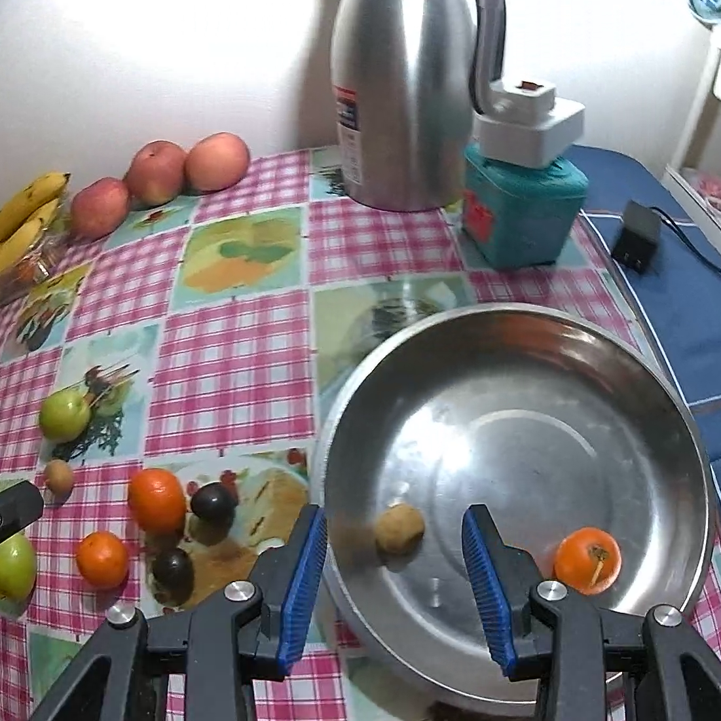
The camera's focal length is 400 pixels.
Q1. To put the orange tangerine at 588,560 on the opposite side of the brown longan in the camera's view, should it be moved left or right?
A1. Left.

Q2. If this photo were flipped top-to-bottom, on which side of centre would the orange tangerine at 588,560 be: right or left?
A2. Right.

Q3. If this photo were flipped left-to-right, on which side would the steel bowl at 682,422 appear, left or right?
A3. Left.

